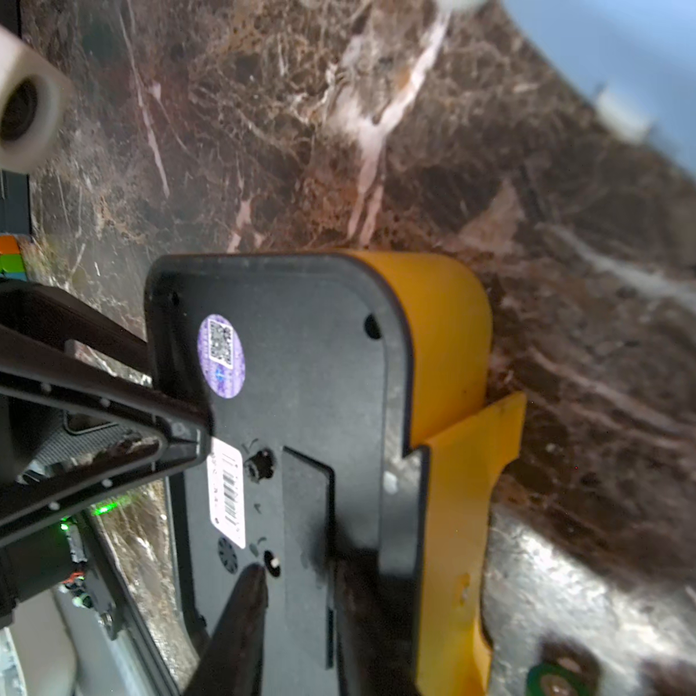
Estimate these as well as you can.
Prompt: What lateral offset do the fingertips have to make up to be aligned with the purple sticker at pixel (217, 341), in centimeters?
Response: Left 2.4cm.

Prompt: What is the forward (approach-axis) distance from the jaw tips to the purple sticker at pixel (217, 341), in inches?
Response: 1.6in.

